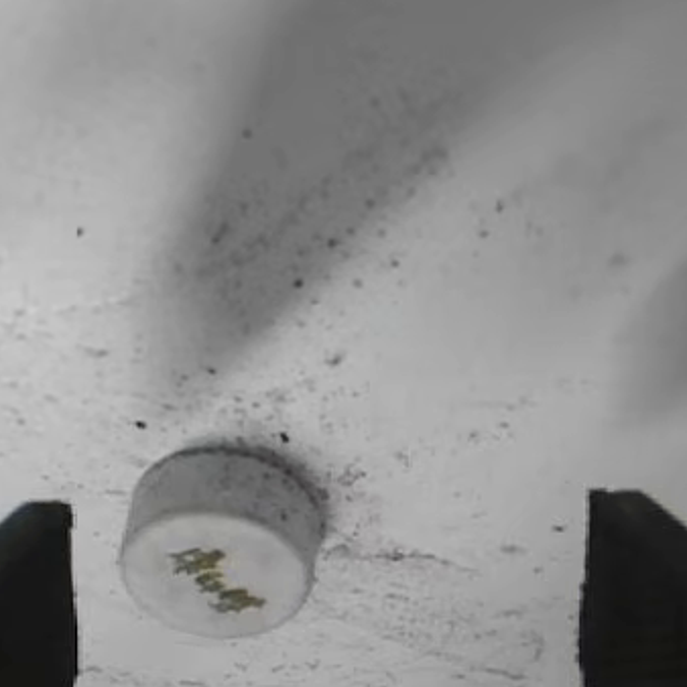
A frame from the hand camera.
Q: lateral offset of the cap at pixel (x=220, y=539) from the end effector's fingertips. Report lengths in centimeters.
1.5 cm left
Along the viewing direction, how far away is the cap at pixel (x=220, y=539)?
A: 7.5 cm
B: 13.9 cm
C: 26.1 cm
B
